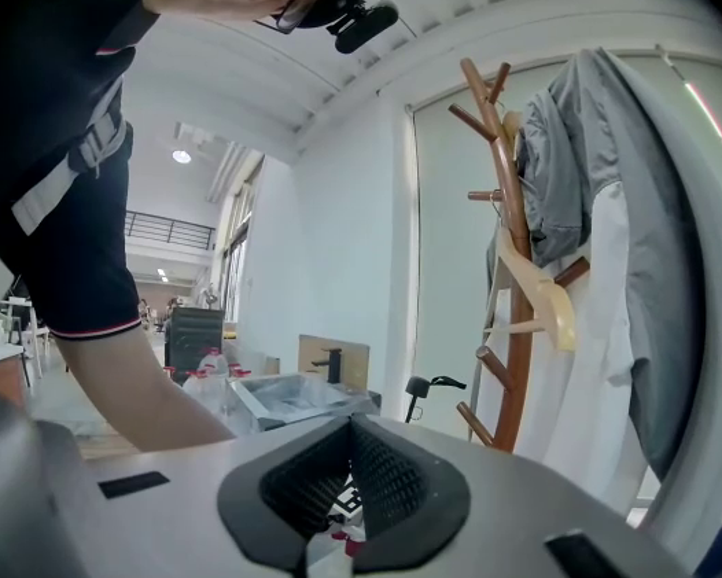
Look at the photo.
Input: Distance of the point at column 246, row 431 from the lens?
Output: 55.4 centimeters.
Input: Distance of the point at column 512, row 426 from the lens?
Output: 21.2 centimeters.
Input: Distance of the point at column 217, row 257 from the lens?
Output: 470.3 centimeters.
